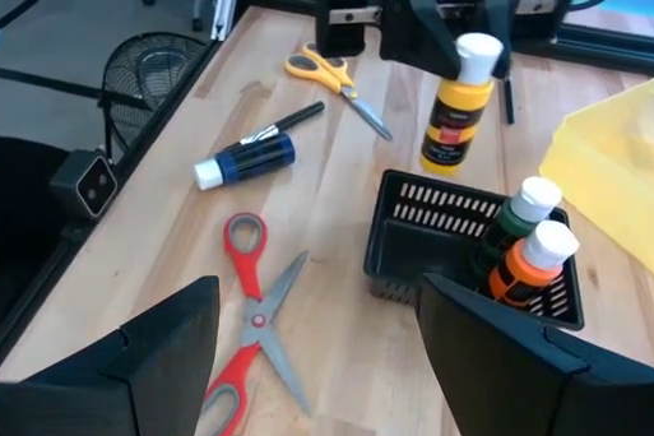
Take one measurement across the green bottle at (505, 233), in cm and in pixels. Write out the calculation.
Physical size ~ 9.5 cm
Edges: (473, 271), (550, 181)
Size in the image = sqrt((550 - 473)**2 + (271 - 181)**2) = 118 px
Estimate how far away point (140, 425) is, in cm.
6.3
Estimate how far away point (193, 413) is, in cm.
8.6
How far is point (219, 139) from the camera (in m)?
0.452
